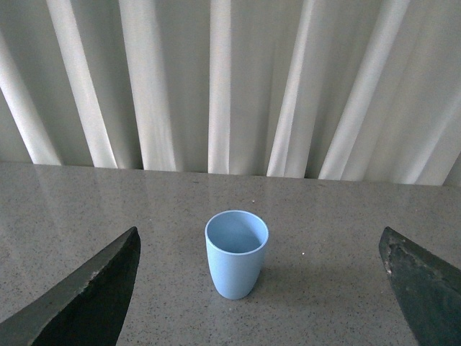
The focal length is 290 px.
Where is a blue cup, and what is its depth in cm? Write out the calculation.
Pixel: (235, 233)
Opposite edges: (236, 210), (236, 298)
Apparent size = 298 - 210 = 88 px
Real size ≈ 11.8 cm
Depth = focal length * real size / apparent size = 290 * 11.8 / 88 = 38.9 cm
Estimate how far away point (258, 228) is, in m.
0.380
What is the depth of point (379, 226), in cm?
52.8
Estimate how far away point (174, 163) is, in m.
0.657
